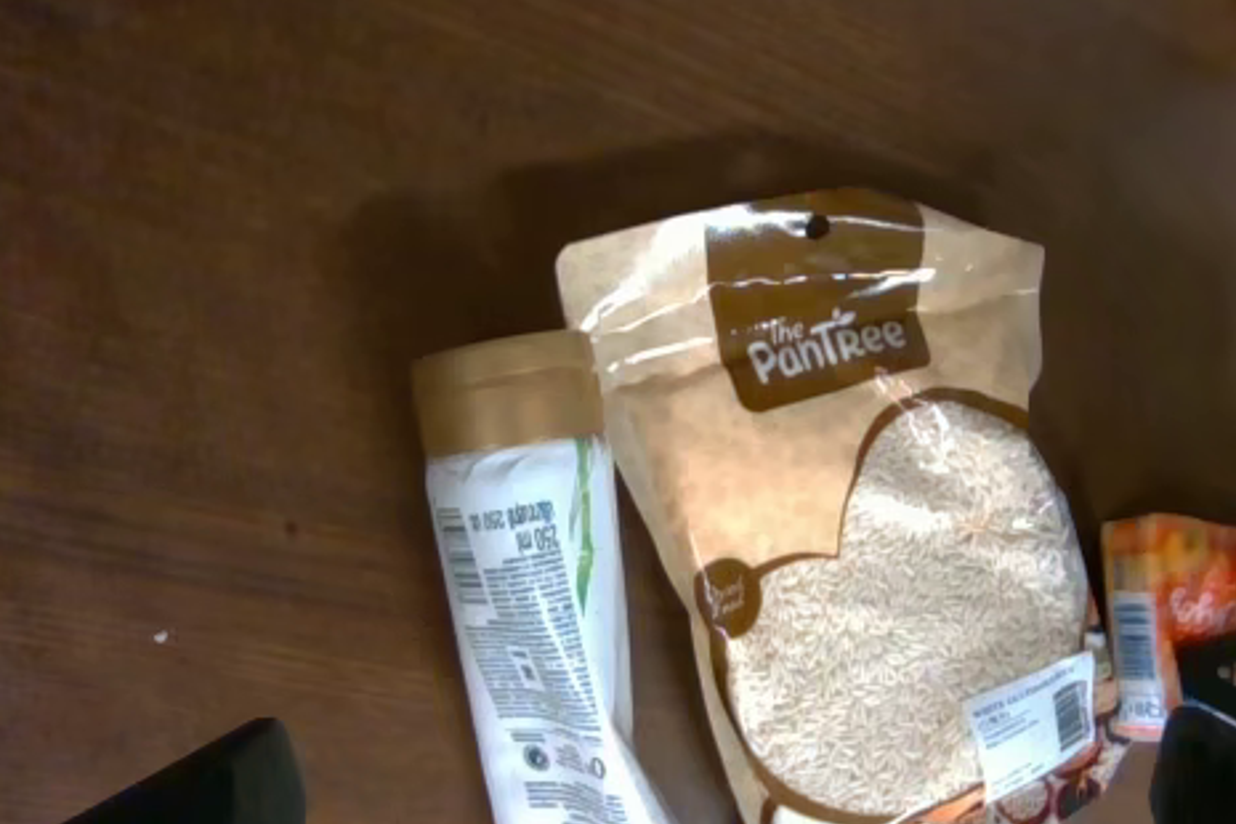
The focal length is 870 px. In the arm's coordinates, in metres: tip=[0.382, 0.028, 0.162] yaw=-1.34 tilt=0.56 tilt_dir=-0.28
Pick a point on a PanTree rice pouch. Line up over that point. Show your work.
PanTree rice pouch: pixel (812, 322)
Going straight down, the gripper lands at: (581, 603)
Offset right in the image ~ 0.075 m
Offset up in the image ~ 0.080 m
Image right, in the arm's axes = (cos(yaw), sin(yaw)) = (cos(-1.34), sin(-1.34)) = (0.229, -0.973)
Image up, in the arm's axes = (-sin(yaw), cos(yaw)) = (0.973, 0.229)
Move = offset right * image right + offset up * image up = 0.075 * (0.229, -0.973) + 0.080 * (0.973, 0.229) = (0.095, -0.055) m
Target = tip + move = (0.382, 0.028) + (0.095, -0.055) = (0.477, -0.027) m
Length of the move = sqrt(0.095**2 + (-0.055)**2) = 0.110 m
Lined up before moving (within 0.02 m)? 0.110 >= 0.02, so no
